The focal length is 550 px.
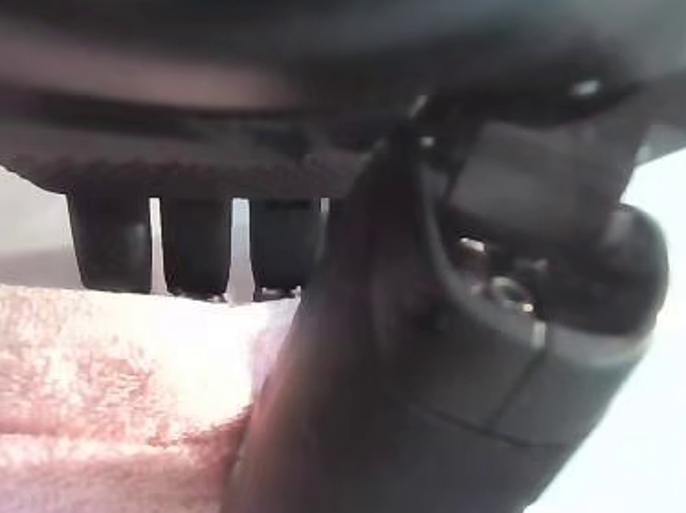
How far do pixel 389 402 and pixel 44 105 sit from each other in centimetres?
5.3

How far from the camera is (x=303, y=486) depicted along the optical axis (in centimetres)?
7.6

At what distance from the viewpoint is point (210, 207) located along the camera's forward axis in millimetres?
114

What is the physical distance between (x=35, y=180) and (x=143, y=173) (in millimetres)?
21

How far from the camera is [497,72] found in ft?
0.202

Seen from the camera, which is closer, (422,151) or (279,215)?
(422,151)

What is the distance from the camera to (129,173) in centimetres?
7.9

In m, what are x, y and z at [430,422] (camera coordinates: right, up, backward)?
(0.010, -0.019, -0.063)

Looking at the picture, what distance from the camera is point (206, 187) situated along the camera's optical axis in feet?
0.266

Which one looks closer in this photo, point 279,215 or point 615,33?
point 615,33

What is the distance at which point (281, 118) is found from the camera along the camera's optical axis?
66 millimetres

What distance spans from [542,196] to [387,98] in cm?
1.9

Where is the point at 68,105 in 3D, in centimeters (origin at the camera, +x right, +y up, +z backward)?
(-3.2, 1.8, -6.4)

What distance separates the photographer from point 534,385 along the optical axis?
2.30 inches

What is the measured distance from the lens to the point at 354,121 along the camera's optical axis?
0.067 m

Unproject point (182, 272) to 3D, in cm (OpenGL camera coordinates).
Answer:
(-3.1, -0.3, -10.5)

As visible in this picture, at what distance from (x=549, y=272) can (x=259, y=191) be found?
4.2 cm

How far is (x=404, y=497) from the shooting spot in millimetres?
68

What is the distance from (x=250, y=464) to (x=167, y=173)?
0.051m

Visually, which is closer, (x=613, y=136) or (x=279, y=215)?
(x=613, y=136)
